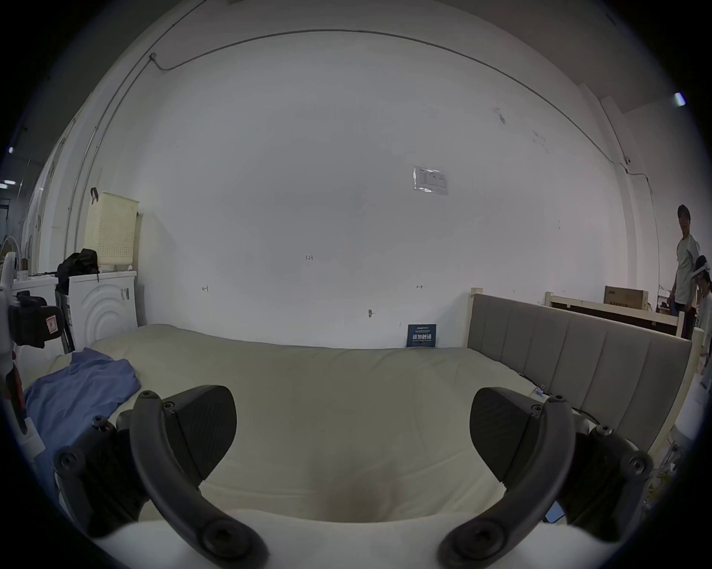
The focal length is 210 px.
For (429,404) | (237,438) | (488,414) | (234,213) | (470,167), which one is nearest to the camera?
(488,414)

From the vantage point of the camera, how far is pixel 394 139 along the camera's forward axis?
107.1 centimetres

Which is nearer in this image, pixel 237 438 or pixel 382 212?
pixel 237 438

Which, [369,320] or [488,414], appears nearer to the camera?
[488,414]

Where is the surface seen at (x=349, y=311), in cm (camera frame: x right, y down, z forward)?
(-3.6, 14.3, 111.6)

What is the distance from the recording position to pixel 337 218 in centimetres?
108.0

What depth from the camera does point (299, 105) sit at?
1.00m

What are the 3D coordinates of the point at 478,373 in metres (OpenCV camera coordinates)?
(0.498, 0.358, 0.715)

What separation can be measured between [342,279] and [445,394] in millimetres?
737

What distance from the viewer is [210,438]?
5.3cm

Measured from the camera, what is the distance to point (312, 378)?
2.323 feet

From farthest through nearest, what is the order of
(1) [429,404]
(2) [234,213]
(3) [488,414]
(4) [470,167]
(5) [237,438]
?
(4) [470,167]
(2) [234,213]
(1) [429,404]
(5) [237,438]
(3) [488,414]

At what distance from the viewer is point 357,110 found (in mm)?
1036

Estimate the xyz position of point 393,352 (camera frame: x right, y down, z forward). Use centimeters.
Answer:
(18.8, 34.2, 102.3)

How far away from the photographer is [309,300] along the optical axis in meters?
1.09

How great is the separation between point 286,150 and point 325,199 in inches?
16.02

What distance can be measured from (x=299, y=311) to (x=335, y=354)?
0.31 meters

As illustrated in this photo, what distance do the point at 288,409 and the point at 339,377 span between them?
26.0 cm

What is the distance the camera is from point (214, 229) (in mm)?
1022

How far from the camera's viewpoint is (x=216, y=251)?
103.3cm

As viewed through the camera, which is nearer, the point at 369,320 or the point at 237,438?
the point at 237,438

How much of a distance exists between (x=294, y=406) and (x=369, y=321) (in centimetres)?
66.7

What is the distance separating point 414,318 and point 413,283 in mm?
201
